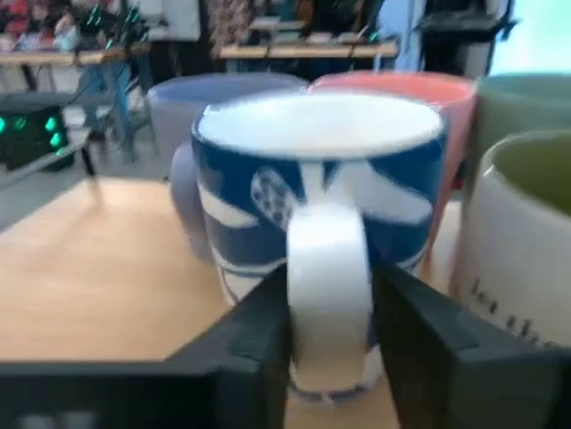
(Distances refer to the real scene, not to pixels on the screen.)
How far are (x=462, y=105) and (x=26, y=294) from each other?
9.79 inches

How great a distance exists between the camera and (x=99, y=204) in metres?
0.311

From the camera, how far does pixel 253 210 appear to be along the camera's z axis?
10.3cm

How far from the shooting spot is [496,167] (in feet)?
0.463

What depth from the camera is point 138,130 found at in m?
3.563

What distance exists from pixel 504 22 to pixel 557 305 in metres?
2.975

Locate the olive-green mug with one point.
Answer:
[570, 240]

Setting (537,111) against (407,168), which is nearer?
(407,168)

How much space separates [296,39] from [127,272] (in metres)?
3.118

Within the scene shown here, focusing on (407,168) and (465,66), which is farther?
(465,66)

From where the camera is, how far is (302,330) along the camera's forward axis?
0.083 metres

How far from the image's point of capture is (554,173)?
156mm

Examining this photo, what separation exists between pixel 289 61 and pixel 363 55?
0.605 m

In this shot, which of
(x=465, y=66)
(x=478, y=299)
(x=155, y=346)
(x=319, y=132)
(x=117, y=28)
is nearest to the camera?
(x=478, y=299)

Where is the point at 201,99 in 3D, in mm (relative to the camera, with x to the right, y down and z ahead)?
(-53, -73, 249)

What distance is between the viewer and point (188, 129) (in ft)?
0.604

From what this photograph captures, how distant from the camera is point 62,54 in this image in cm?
291.6

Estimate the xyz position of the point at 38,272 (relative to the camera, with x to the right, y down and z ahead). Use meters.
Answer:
(-0.149, 0.035, 0.236)
